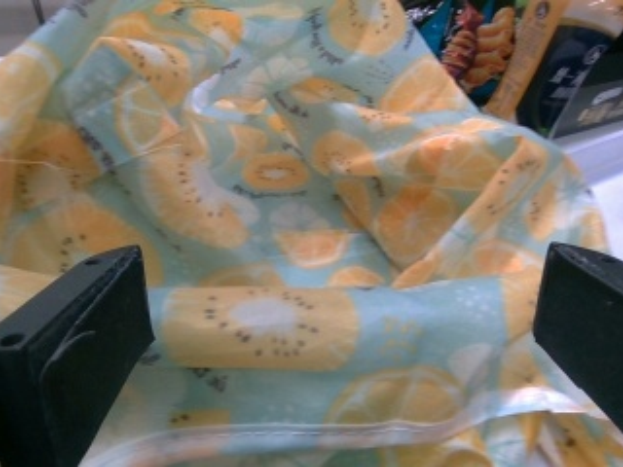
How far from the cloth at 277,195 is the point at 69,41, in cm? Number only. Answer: 17
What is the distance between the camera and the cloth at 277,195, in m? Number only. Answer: 0.27
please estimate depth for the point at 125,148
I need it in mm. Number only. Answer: 116
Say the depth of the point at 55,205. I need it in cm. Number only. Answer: 13
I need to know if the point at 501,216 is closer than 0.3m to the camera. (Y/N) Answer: Y.
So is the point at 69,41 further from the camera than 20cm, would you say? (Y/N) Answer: N.
